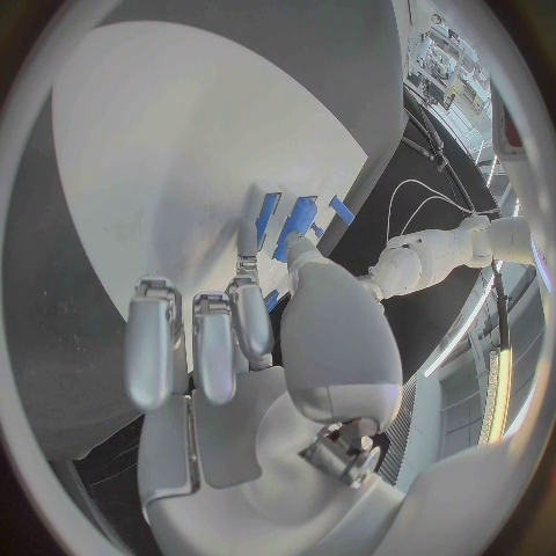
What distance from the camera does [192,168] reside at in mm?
68

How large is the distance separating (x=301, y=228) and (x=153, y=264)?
126mm

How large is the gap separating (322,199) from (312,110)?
13.1 centimetres

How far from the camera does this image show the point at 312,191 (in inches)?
7.00

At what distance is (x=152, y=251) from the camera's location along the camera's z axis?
7.9 cm

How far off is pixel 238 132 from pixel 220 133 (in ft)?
0.035

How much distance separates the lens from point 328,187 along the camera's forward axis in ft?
0.666

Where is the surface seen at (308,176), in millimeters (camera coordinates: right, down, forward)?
(38, -86, 150)

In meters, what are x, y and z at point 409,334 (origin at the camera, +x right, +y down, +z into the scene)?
(0.919, 0.304, 0.785)

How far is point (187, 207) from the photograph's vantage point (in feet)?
0.265

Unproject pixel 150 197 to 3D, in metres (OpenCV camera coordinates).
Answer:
(-0.061, -0.032, 0.060)

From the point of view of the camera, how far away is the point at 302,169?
0.135 meters

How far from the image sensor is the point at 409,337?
78.7 centimetres

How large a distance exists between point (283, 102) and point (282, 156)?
0.116ft

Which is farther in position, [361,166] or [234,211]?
[361,166]

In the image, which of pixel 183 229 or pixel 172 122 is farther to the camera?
pixel 183 229

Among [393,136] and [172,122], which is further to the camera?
[393,136]

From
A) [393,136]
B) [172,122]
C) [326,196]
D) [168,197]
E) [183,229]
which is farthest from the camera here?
[393,136]

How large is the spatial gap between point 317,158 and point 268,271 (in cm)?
14.8

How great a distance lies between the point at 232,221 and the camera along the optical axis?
0.386ft

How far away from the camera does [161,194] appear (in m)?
0.064

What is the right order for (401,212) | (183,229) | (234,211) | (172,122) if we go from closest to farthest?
(172,122) → (183,229) → (234,211) → (401,212)

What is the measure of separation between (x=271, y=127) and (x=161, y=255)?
9.6 centimetres
